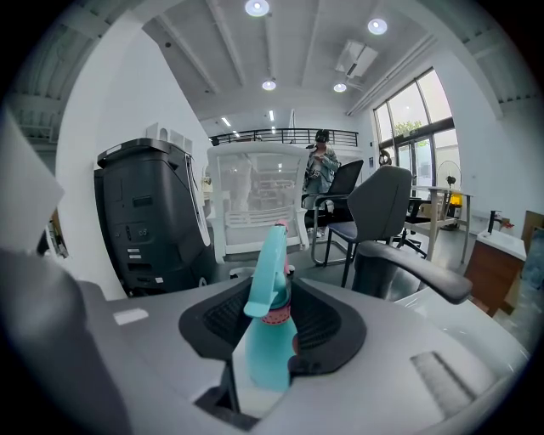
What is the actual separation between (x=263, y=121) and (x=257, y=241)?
586.8 cm

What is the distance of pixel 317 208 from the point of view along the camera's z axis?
3.135 feet

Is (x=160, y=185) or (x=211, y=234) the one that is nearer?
(x=160, y=185)

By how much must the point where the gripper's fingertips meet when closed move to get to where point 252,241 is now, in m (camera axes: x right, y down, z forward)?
(-0.096, 0.072, 0.498)

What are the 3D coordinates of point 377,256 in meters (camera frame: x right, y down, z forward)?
(0.090, 0.035, 0.090)

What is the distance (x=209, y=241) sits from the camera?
1.038m

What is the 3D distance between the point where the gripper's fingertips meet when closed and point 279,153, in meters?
0.496

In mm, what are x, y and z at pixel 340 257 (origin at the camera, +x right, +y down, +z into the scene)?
(681, 420, 1183)

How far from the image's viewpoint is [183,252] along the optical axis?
61.2 cm

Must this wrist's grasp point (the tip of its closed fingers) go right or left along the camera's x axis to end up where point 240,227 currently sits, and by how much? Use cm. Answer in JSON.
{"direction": "left", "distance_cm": 15.0}

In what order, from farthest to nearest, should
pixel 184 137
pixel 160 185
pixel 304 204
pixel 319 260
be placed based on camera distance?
pixel 184 137, pixel 304 204, pixel 319 260, pixel 160 185

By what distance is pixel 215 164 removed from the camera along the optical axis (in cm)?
46.3

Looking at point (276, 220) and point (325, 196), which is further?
point (325, 196)

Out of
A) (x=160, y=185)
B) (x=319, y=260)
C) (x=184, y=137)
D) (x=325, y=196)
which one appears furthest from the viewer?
(x=184, y=137)

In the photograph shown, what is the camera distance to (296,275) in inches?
37.20

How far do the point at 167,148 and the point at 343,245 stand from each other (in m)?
1.786

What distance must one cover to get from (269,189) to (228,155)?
235mm

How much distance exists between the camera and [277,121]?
4.811 metres

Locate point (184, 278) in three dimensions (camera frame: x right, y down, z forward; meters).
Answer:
(-0.503, 0.353, 0.594)

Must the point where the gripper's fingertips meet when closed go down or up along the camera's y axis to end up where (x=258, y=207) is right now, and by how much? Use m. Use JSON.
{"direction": "up", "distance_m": 0.092}

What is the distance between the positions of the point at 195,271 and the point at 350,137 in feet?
21.218

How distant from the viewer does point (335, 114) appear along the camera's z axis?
427.2 centimetres

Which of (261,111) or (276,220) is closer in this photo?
(276,220)

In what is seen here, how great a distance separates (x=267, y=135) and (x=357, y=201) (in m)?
5.597

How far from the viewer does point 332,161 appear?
4.698ft

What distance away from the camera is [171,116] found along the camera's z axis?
1593mm

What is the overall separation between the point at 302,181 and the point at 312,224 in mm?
544
